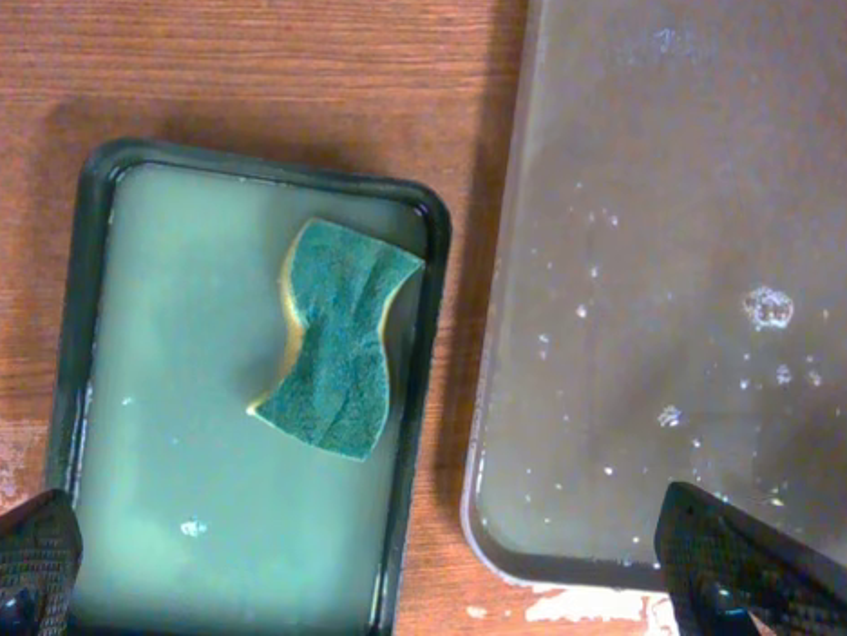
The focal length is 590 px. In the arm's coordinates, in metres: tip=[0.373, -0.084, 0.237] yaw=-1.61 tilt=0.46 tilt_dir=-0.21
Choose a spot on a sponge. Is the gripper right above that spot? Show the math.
Sponge: at (335, 337)
Where the gripper would land: (336, 372)
Offset right in the picture ≈ -0.001 m
Offset up in the picture ≈ 0.019 m
Picture right, in the arm's axes = (cos(yaw), sin(yaw)) = (cos(-1.61), sin(-1.61)) = (-0.039, -0.999)
Picture up, in the arm's axes = (-sin(yaw), cos(yaw)) = (0.999, -0.039)
Move = offset right * picture right + offset up * picture up = -0.001 * (-0.039, -0.999) + 0.019 * (0.999, -0.039) = (0.019, 0.000) m
Goal = tip + move = (0.373, -0.084) + (0.019, 0.000) = (0.392, -0.084) m
Distance to move = sqrt(0.019^2 + 0.000^2) = 0.019 m
Lined up (within 0.02 m)? 0.019 < 0.02, so yes
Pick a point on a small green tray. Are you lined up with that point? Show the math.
Small green tray: at (84, 343)
Where the gripper would land: (336, 372)
Offset right in the picture ≈ -0.136 m
Offset up in the picture ≈ 0.015 m
Picture right, in the arm's axes = (cos(yaw), sin(yaw)) = (cos(-1.61), sin(-1.61)) = (-0.039, -0.999)
Picture up, in the arm's axes = (-sin(yaw), cos(yaw)) = (0.999, -0.039)
Move = offset right * picture right + offset up * picture up = -0.136 * (-0.039, -0.999) + 0.015 * (0.999, -0.039) = (0.020, 0.135) m
Goal = tip + move = (0.373, -0.084) + (0.020, 0.135) = (0.393, 0.051) m
Distance to move = sqrt(0.020^2 + 0.135^2) = 0.136 m
Lined up (within 0.02 m)? 0.136 >= 0.02, so no
